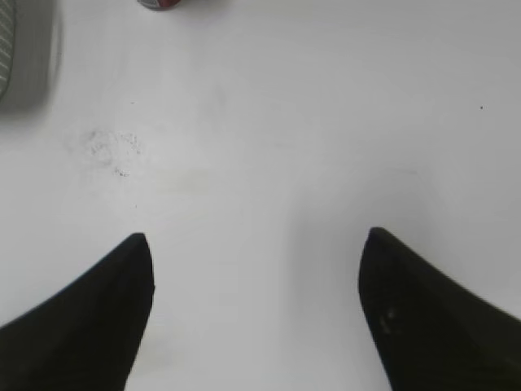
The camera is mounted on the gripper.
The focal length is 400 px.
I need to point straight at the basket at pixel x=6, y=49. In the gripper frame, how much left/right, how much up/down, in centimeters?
Move 19.9cm to the left and 3.5cm up.
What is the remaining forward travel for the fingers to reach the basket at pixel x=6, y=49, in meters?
Around 0.247m forward.
